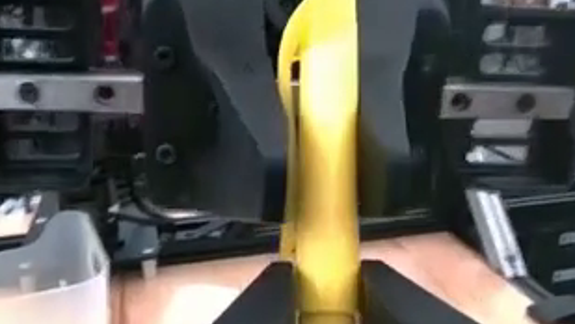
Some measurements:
The camera sees the point at (x=153, y=298) at a depth of 50.6 centimetres.
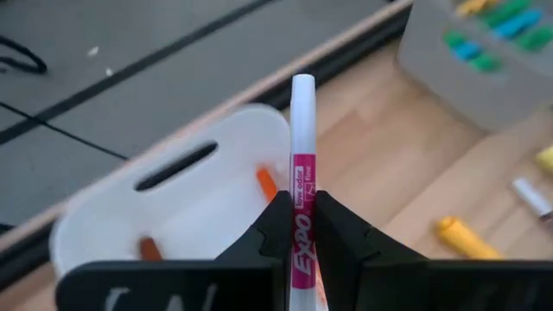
The camera sees the point at (x=54, y=54) at a depth of 134.0 centimetres.
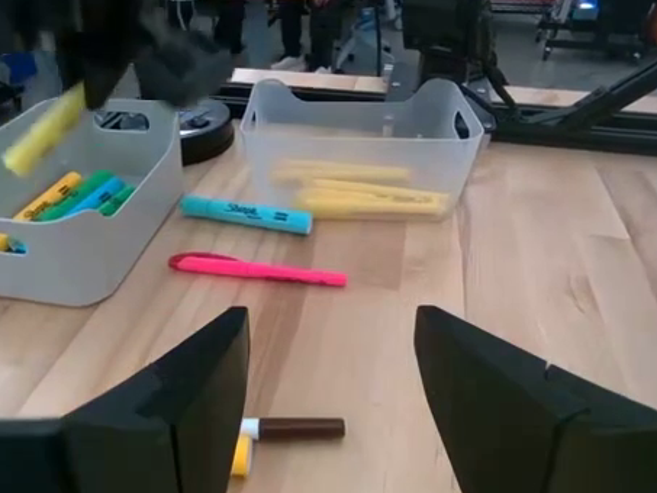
The camera sees the point at (x=103, y=437) at a depth of 3.9 centimetres.
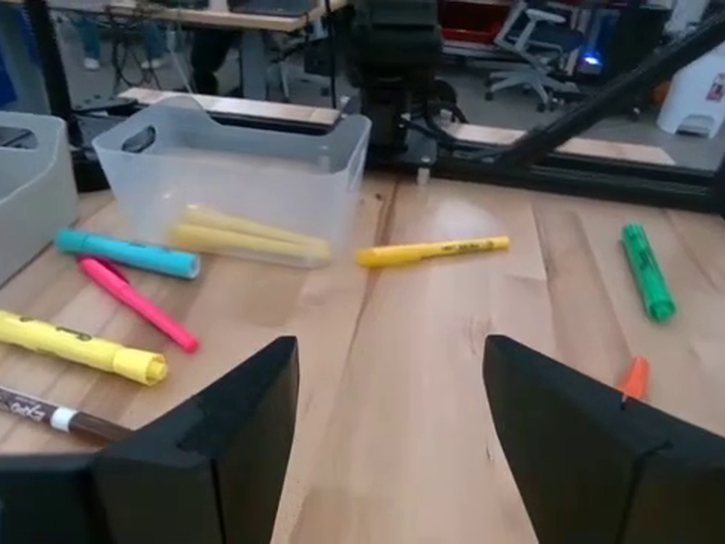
The camera sees the point at (x=183, y=352) at a depth of 30.2 centimetres.
